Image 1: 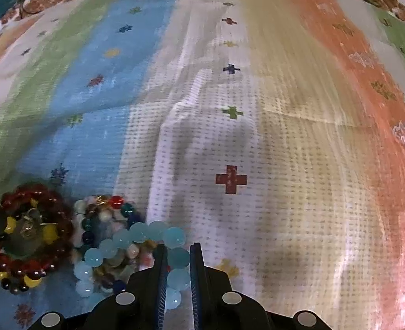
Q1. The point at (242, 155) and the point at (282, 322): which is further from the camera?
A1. The point at (242, 155).

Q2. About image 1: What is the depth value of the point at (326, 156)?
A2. About 16.3 centimetres.

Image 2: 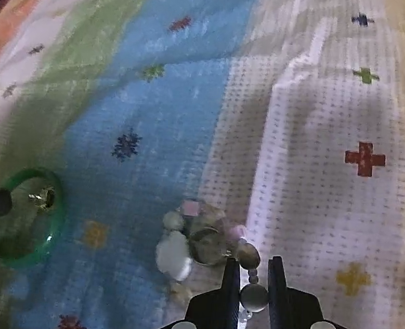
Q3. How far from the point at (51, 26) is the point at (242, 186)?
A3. About 31.7 centimetres.

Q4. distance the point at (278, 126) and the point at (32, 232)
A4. About 17.1 centimetres.

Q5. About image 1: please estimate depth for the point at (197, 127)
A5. About 18.0 centimetres.

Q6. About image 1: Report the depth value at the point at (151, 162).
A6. About 16.8 centimetres.

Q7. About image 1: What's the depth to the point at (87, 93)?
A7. About 22.0 centimetres.

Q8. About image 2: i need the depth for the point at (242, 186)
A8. About 15.7 centimetres.

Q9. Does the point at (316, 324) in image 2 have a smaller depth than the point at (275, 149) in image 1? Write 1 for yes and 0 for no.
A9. 1

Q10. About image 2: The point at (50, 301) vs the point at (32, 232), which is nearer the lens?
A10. The point at (50, 301).

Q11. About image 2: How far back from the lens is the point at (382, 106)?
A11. About 15.2 centimetres.

